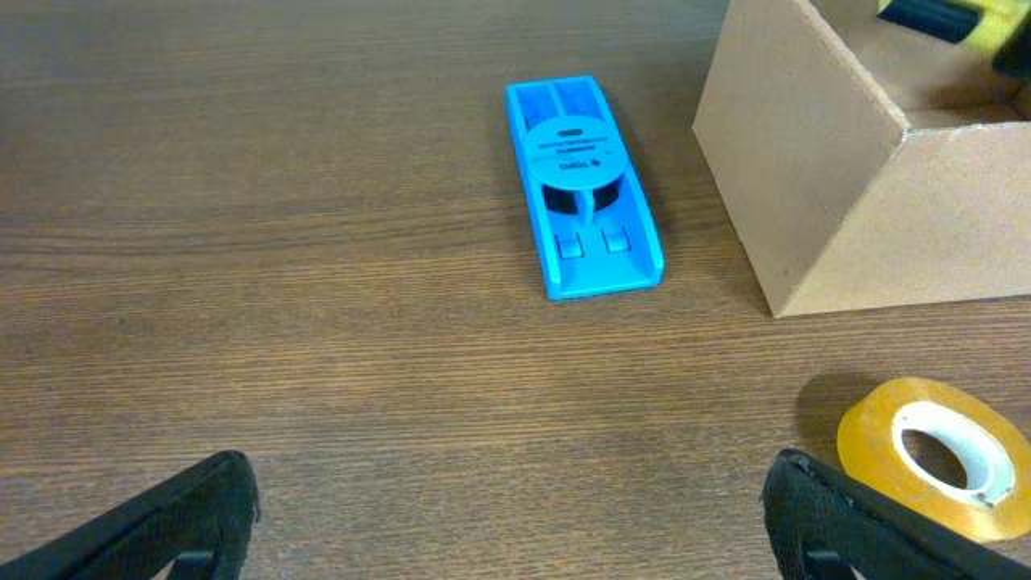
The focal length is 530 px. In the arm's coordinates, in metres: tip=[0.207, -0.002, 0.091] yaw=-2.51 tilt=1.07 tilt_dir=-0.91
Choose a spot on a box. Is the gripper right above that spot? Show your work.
Box: pixel (864, 128)
Spot straight below the gripper: (525, 561)
Gap right in the picture ≈ 0.111 m
Gap up in the picture ≈ 0.112 m
Picture right, in the arm's axes = (cos(yaw), sin(yaw)) = (cos(-2.51), sin(-2.51)) = (-0.807, -0.590)
Picture up, in the arm's axes = (-sin(yaw), cos(yaw)) = (0.590, -0.807)
Move = gap right × picture right + gap up × picture up = 0.111 × (-0.807, -0.590) + 0.112 × (0.590, -0.807) = (-0.023, -0.156) m
New position = tip + move = (0.207, -0.002) + (-0.023, -0.156) = (0.184, -0.158) m
Length of the move = √((-0.023)² + (-0.156)²) = 0.158 m
Lined up (within 0.02 m)? 0.158 ≥ 0.02, so no
